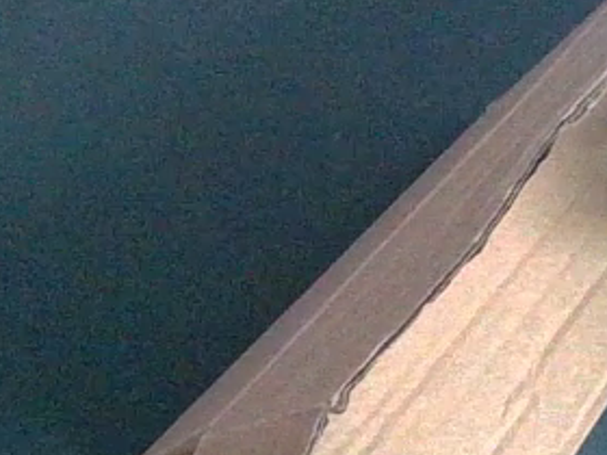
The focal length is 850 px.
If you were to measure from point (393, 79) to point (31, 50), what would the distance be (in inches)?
4.72

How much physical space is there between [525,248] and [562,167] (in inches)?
0.88

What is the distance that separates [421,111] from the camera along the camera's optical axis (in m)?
0.30

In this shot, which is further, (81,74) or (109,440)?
(81,74)

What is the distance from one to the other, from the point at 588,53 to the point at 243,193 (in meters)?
0.13

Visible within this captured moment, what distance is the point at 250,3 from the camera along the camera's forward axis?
0.29m

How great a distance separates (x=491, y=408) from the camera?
0.510 feet

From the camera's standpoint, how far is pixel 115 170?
0.25 meters

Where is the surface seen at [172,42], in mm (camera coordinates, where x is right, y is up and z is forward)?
(-42, 58, 274)

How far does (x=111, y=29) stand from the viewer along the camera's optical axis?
0.880ft

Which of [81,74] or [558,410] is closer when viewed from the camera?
[558,410]

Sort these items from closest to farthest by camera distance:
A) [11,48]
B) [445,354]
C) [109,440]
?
[445,354], [109,440], [11,48]

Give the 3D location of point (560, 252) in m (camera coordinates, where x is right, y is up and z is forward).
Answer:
(0.052, -0.005, 0.174)

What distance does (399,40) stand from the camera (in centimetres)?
30.7

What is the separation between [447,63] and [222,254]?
11.6 centimetres

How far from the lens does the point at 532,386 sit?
16.1cm

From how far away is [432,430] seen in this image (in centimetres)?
14.9

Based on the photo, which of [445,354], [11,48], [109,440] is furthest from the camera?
[11,48]

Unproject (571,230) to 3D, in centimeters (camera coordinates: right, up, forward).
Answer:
(5.5, -0.1, 17.7)

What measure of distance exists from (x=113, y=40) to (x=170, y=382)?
0.358 ft

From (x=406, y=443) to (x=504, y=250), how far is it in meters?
0.04

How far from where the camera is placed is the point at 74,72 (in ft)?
0.85
